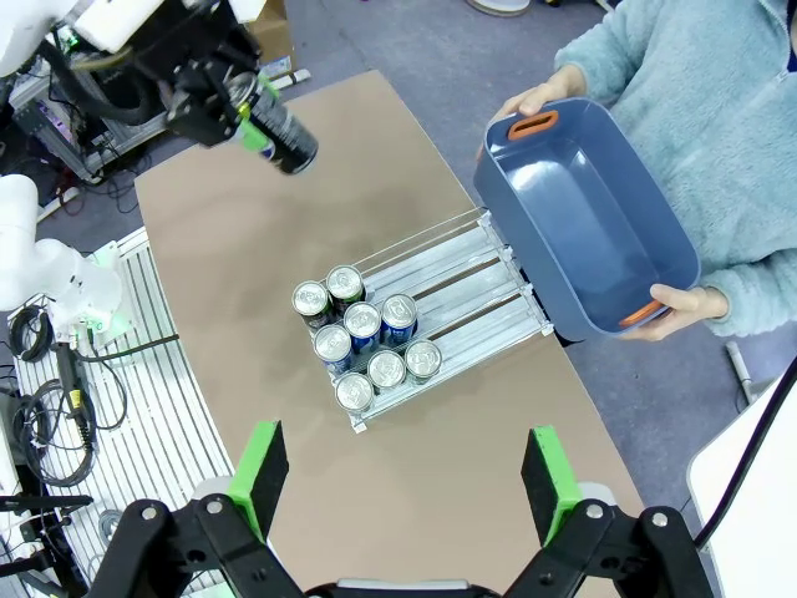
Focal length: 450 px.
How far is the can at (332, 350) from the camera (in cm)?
62.5
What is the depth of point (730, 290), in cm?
49.0
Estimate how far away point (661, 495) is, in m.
1.548
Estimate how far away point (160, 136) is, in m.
1.880
